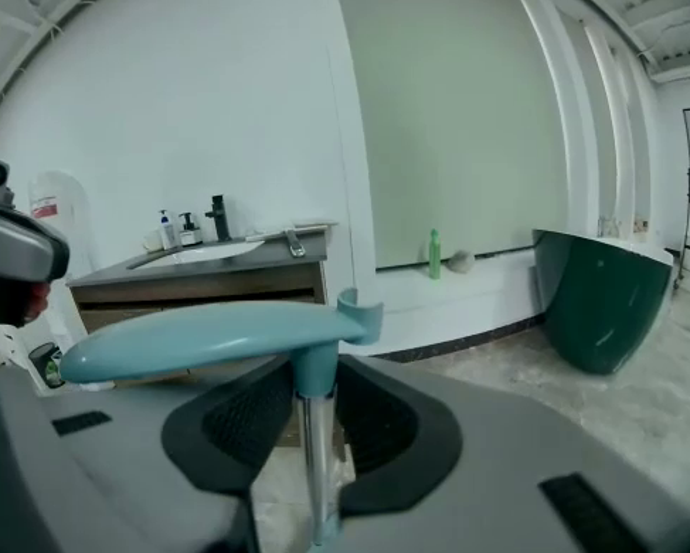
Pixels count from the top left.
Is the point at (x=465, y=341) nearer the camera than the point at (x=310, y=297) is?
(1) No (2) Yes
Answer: (1)
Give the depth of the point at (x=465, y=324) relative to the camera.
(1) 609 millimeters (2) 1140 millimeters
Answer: (2)
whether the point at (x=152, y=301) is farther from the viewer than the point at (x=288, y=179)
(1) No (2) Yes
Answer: (1)
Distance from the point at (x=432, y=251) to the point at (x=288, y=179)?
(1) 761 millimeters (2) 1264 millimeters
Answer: (1)
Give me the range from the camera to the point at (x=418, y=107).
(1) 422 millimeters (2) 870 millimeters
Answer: (2)
